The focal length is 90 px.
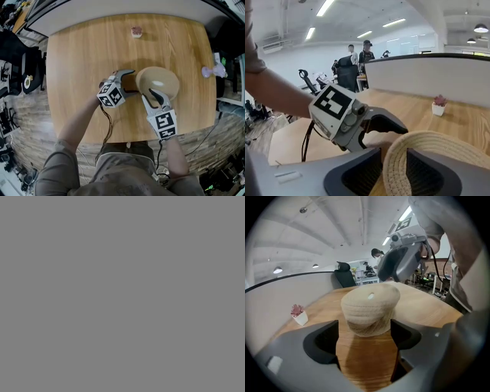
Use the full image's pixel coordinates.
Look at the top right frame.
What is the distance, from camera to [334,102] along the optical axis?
0.574ft

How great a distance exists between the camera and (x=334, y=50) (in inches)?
237.92

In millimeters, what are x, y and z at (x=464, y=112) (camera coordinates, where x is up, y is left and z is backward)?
(-57, -424, -272)

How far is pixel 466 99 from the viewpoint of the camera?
1.065 feet

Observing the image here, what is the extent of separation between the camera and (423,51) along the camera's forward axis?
4.173m

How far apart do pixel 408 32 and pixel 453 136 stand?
5684 mm

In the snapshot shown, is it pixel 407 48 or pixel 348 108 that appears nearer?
pixel 348 108

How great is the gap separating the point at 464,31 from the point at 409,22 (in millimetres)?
3848

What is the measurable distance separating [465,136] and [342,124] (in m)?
0.346

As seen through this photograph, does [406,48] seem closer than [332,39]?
Yes

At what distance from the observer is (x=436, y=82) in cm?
44.1

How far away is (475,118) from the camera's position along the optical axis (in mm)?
213

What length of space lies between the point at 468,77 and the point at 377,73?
0.642 m

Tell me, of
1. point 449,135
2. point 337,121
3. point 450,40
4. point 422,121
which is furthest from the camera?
point 450,40

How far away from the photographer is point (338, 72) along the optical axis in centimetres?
164.5

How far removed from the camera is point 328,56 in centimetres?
591.4

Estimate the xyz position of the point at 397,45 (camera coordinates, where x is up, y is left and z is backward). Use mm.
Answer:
(3088, -1585, -4902)
